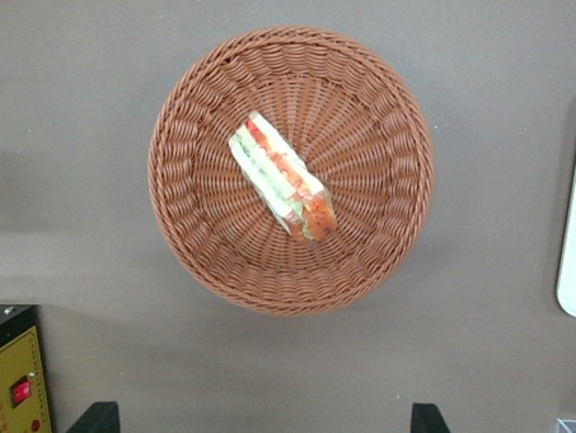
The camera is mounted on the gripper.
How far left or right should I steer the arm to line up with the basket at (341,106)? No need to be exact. The sideways correction needed to align the end effector with the basket at (341,106) is 2 inches right.
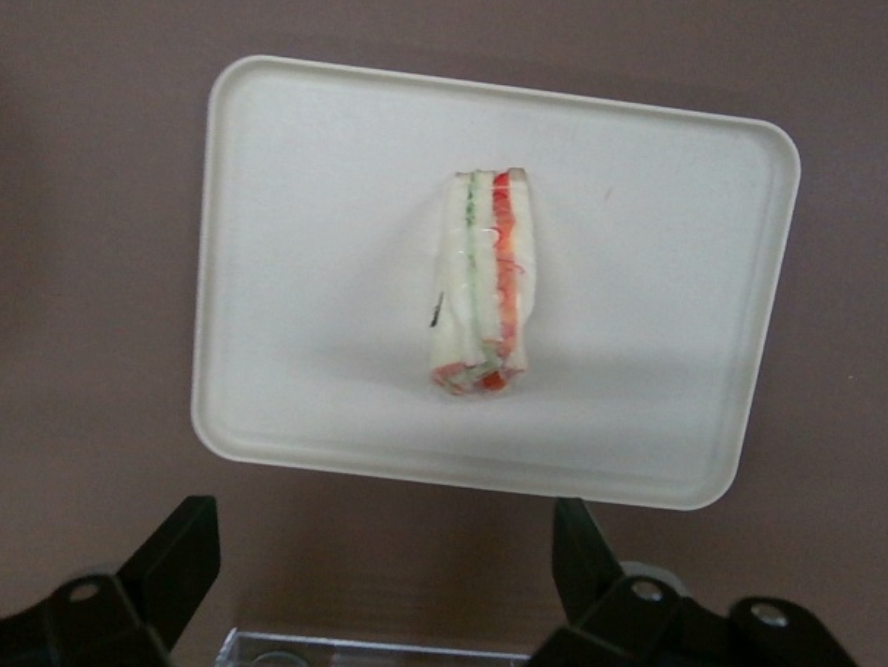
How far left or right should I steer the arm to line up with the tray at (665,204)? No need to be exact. The sideways correction needed to align the end effector with the tray at (665,204) is 7 inches right.
